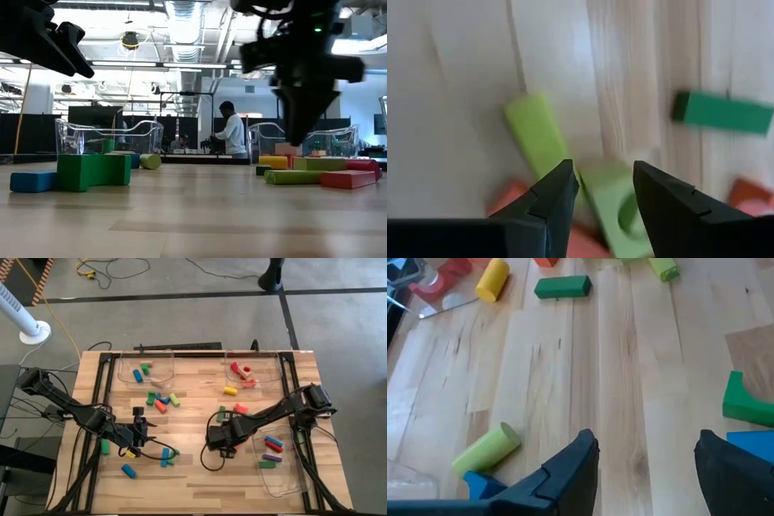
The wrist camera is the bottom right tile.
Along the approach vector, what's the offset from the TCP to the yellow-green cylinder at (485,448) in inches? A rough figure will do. approx. 5 inches
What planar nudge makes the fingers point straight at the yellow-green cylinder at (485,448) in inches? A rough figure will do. 5 inches to the left, 3 inches down
